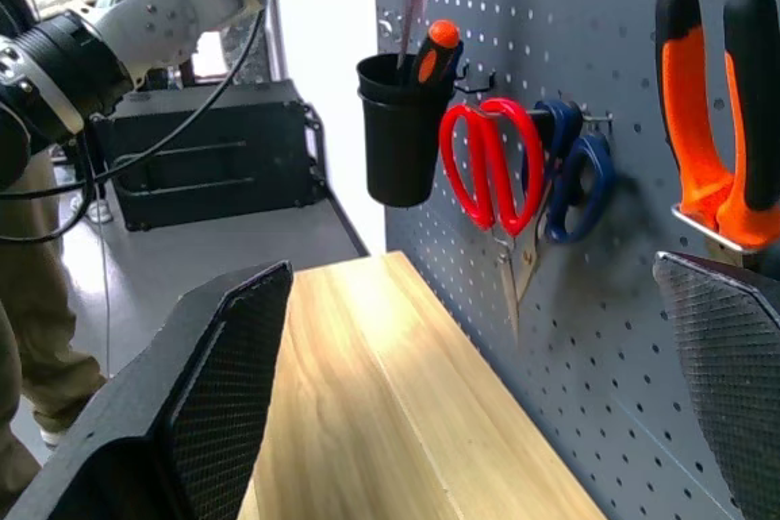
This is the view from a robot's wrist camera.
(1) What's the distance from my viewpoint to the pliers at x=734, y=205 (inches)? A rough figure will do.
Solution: roughly 8 inches
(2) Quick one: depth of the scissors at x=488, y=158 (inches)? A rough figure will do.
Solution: roughly 13 inches
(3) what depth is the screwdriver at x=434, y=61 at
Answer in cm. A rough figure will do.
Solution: roughly 37 centimeters
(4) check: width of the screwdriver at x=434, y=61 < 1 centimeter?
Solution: no
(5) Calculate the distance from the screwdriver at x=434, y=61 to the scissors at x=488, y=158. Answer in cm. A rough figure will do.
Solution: roughly 9 centimeters
